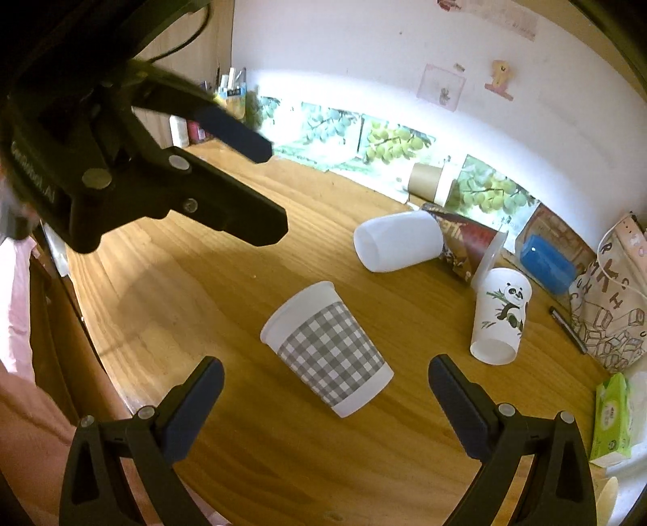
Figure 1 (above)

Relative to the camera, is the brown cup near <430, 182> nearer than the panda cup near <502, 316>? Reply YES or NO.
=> NO
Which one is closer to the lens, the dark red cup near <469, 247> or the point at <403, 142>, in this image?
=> dark red cup near <469, 247>
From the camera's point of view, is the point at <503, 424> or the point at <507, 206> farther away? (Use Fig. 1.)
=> point at <507, 206>
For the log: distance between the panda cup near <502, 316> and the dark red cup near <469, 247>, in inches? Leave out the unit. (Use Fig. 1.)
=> 3.3
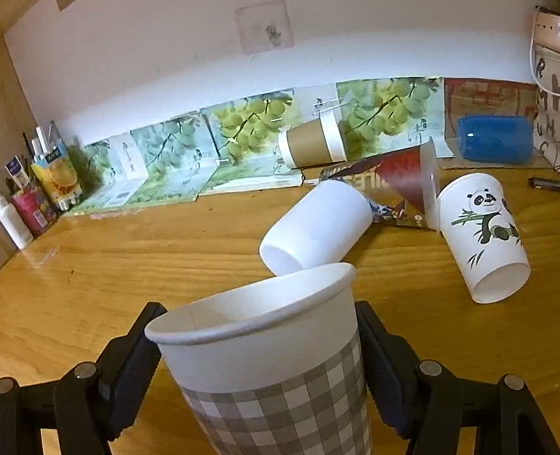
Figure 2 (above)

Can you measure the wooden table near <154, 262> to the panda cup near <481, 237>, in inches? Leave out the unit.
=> 12.6
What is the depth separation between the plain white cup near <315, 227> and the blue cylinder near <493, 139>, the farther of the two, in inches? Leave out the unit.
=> 2.7
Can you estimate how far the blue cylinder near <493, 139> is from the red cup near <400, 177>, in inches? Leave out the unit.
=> 7.6
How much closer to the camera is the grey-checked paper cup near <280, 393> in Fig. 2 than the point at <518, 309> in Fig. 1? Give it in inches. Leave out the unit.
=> 4.9
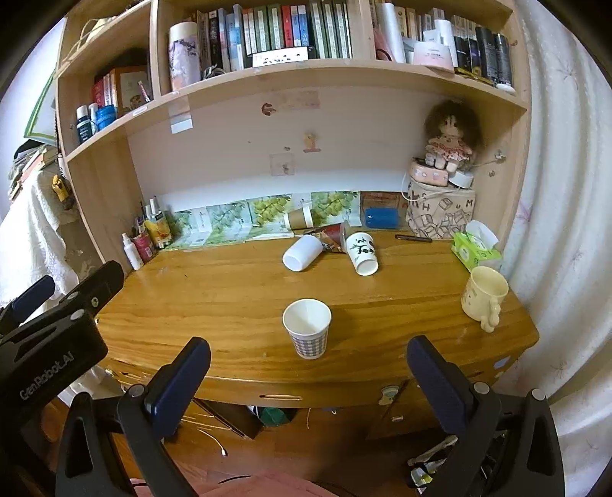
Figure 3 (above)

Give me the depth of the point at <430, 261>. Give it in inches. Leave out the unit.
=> 21.6
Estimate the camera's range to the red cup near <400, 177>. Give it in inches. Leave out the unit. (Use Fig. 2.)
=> 9.5
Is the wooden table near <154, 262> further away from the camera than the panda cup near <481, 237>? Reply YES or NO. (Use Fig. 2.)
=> YES
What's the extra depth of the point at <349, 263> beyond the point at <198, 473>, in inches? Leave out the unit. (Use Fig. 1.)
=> 5.8
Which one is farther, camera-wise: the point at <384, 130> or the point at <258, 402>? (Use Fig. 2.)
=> point at <384, 130>
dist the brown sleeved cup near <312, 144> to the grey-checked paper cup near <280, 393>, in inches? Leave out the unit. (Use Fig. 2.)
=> 13.8
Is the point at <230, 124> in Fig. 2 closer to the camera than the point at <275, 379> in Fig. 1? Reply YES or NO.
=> NO
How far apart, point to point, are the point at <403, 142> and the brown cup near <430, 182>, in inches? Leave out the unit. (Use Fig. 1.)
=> 4.3
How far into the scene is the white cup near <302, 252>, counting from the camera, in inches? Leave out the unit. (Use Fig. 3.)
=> 21.2
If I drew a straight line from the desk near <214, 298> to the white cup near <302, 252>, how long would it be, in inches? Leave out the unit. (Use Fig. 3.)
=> 9.0
